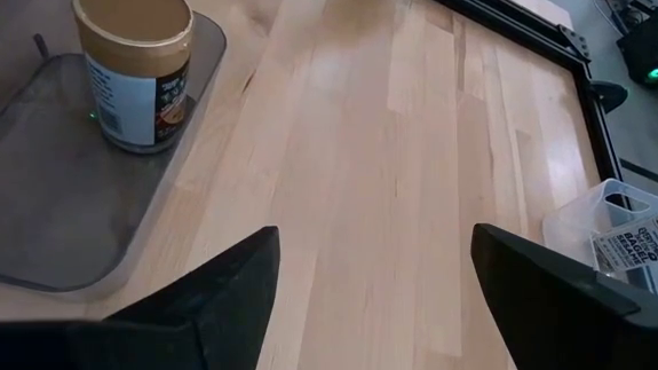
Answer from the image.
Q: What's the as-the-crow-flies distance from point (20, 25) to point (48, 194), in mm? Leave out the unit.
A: 150
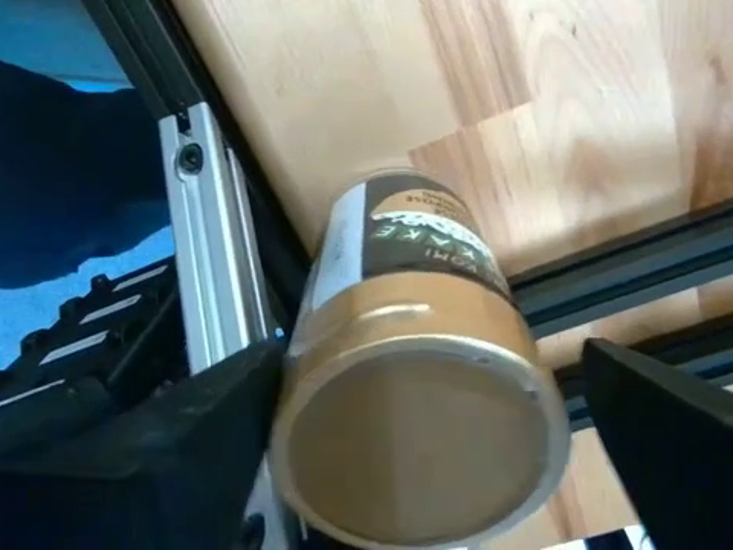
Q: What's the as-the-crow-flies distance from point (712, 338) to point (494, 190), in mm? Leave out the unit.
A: 114
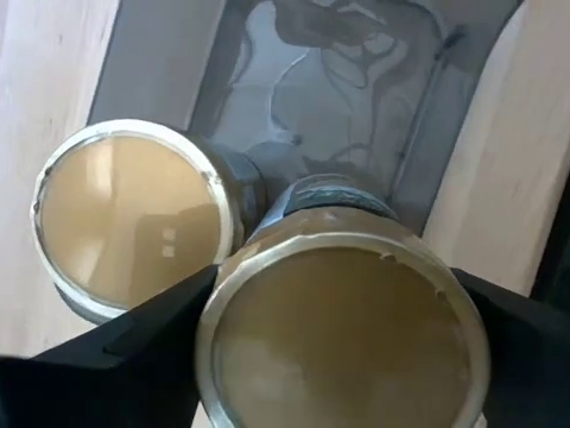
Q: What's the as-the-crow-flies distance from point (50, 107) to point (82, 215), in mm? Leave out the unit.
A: 151
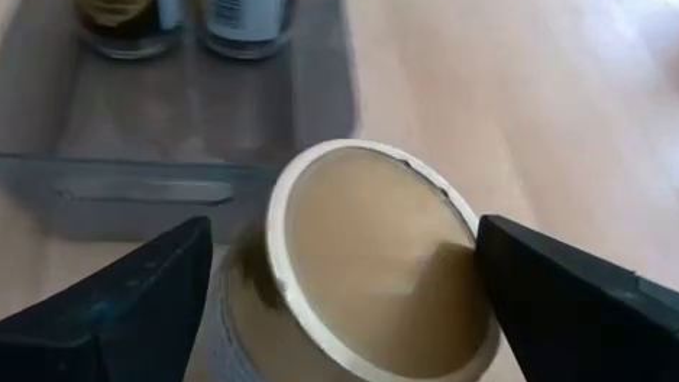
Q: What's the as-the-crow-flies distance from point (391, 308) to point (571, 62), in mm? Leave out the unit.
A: 295
